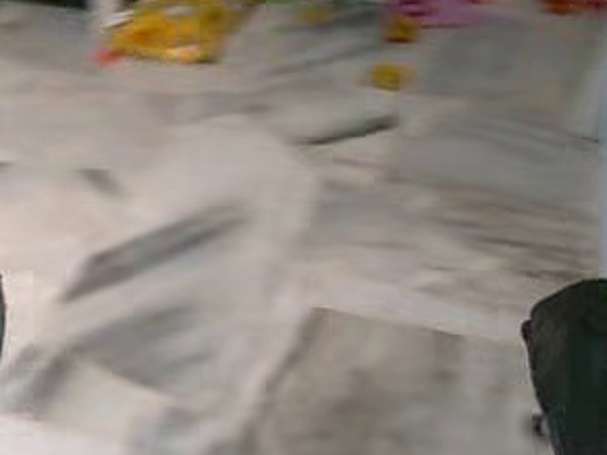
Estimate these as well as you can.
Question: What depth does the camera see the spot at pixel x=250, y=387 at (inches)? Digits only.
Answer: 44.0

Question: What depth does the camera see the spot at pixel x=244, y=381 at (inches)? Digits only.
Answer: 44.3

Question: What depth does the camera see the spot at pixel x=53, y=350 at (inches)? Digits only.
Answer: 45.8

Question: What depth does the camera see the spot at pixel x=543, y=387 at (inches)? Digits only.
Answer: 4.1

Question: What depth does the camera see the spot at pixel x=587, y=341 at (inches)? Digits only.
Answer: 3.7

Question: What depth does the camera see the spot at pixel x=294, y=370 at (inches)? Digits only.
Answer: 45.0

